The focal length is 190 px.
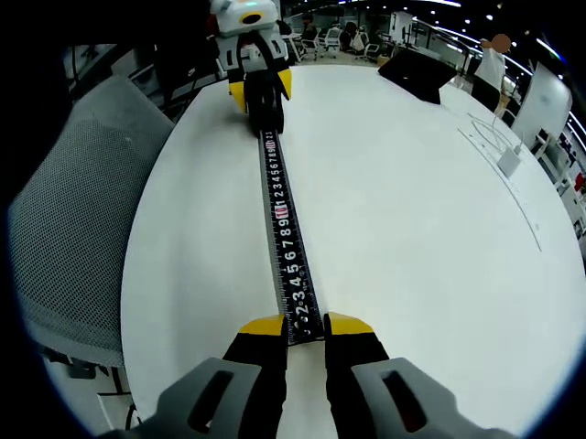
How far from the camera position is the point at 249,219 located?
0.572 ft

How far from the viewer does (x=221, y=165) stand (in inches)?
8.55

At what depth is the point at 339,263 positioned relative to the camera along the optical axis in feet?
0.488

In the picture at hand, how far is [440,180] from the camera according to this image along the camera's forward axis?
193 millimetres

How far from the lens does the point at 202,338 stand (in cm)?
11.9

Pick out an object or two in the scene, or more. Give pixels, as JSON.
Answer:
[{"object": "grey mesh chair", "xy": [78, 202]}]

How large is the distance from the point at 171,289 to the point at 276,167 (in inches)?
6.23

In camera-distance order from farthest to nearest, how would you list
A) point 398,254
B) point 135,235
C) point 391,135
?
point 391,135 → point 135,235 → point 398,254

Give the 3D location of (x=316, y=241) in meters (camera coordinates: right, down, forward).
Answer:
(0.013, 0.014, 0.159)

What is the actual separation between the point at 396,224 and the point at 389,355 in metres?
0.114

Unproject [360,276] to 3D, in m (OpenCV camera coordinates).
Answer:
(0.046, 0.040, 0.142)

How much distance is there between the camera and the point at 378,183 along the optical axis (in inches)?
7.50

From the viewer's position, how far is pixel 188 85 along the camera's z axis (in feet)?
2.478

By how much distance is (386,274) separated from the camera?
0.141m

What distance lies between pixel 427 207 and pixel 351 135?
13.7cm

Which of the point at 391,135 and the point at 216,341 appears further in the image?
the point at 391,135

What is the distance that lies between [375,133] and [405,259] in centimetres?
18.8

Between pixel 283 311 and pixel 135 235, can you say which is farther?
pixel 135 235
